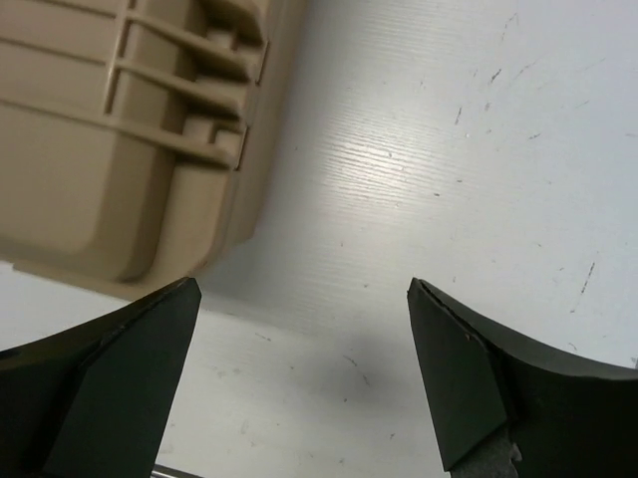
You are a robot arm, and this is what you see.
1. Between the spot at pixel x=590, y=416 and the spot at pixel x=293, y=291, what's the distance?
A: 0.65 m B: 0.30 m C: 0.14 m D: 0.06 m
B
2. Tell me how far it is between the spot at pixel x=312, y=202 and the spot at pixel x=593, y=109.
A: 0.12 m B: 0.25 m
B
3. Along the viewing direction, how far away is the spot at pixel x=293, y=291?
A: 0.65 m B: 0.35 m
B
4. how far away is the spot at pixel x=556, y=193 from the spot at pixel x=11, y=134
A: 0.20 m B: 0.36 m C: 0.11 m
B
